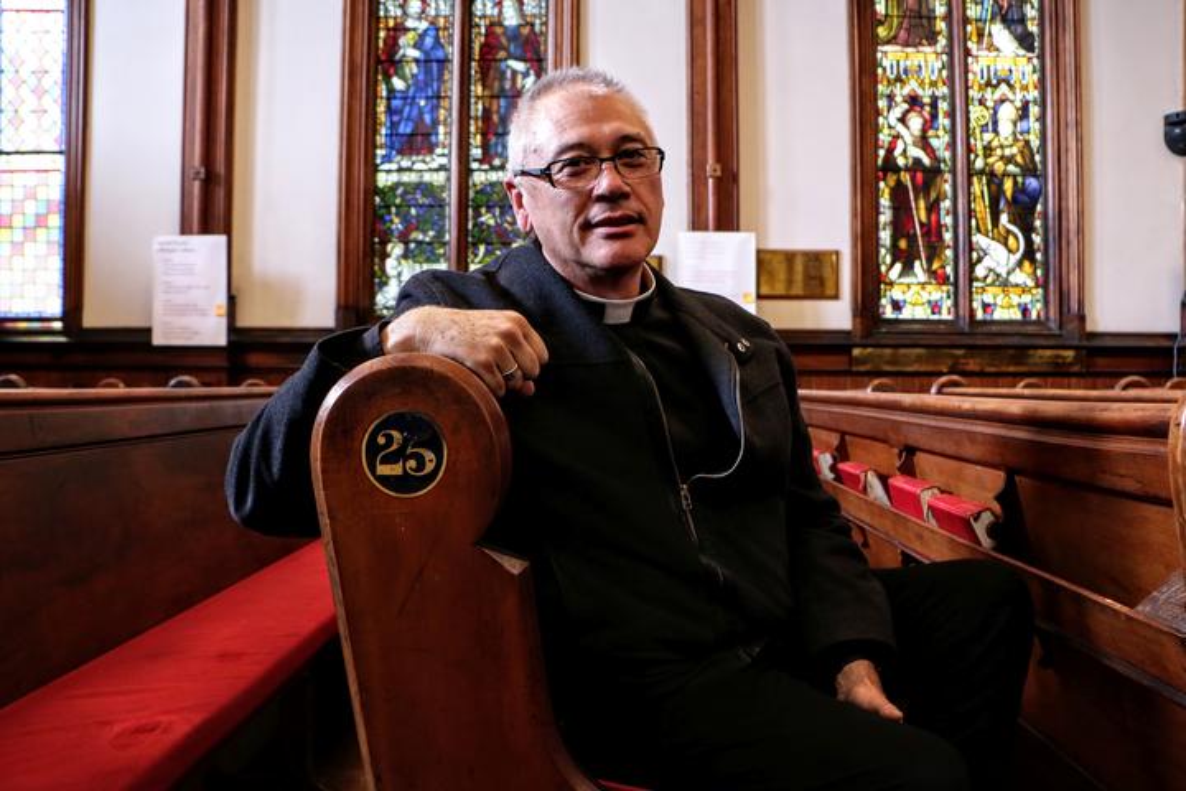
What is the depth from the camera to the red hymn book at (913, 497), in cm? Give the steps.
Edge pixels: (888, 478), (931, 496)
Actual size across the view ≈ 10.7 cm
Apparent size = √((931 - 888)² + (496 - 478)²) = 47 px
Focal length ≈ 790 px
Depth = focal length × actual size / apparent size = 790 × 10.7 / 47 = 179.9 cm
